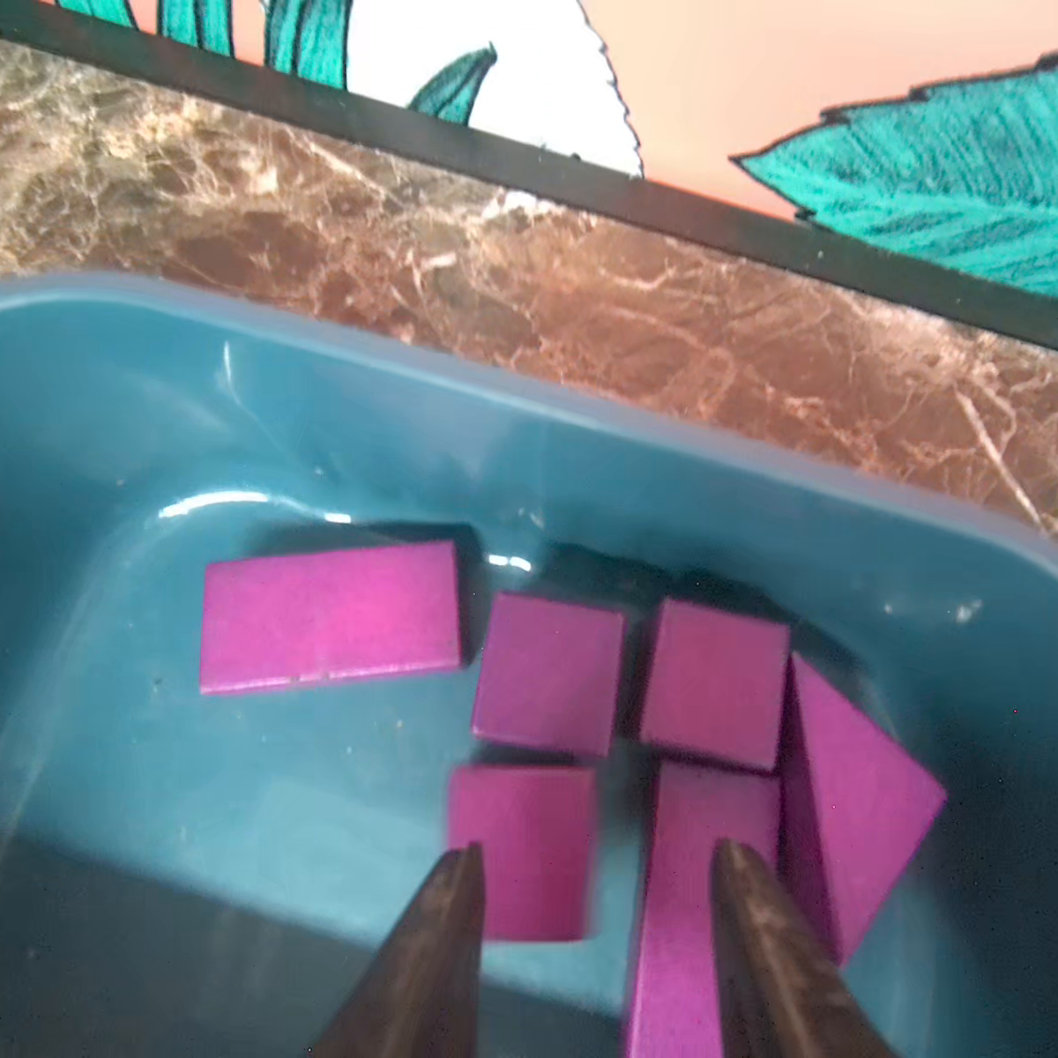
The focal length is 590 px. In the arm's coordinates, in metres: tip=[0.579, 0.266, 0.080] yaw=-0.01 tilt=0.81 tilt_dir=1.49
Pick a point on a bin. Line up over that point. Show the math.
Bin: at (24, 458)
Where the gripper would land: (583, 861)
Error right in the image ≈ -0.119 m
Error up in the image ≈ 0.073 m
Image right, in the arm's axes = (cos(yaw), sin(yaw)) = (cos(-0.01), sin(-0.01)) = (1.000, -0.010)
Image up, in the arm's axes = (-sin(yaw), cos(yaw)) = (0.010, 1.000)
Move = error right · image right + error up · image up = -0.119 · (1.000, -0.010) + 0.073 · (0.010, 1.000) = (-0.118, 0.074) m
New position = tip + move = (0.579, 0.266) + (-0.118, 0.074) = (0.461, 0.340) m
Length of the move = √((-0.118)² + 0.074²) = 0.139 m
Lined up before moving (within 0.02 m)? 0.139 ≥ 0.02, so no
